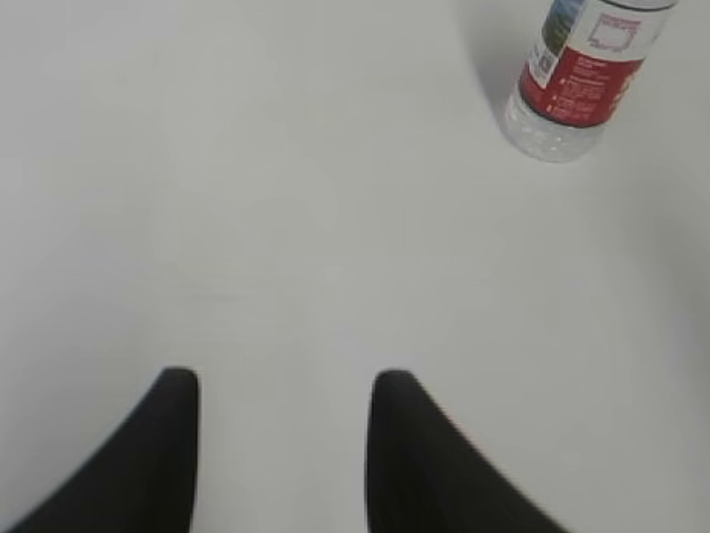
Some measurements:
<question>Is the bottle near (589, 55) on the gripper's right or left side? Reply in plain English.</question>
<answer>To line up with the bottle near (589, 55), the gripper must shift right.</answer>
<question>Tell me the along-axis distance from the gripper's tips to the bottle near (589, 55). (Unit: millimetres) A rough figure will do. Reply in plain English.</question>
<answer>The fingertips would draw level with the bottle near (589, 55) after a forward move of 326 millimeters.</answer>
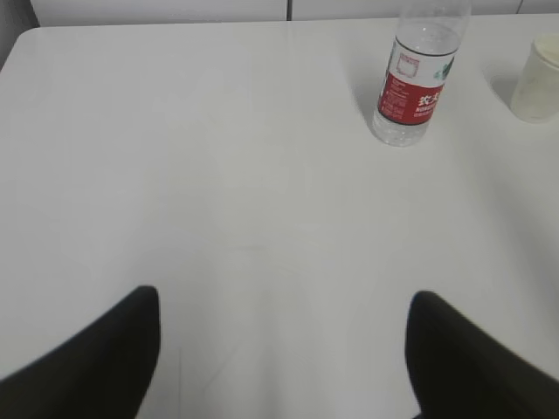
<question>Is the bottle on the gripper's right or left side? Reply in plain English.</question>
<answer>To line up with the bottle, the gripper must shift right.</answer>
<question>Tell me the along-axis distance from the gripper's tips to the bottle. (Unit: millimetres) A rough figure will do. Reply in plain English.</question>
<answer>The fingertips would draw level with the bottle after a forward move of 333 millimeters.</answer>
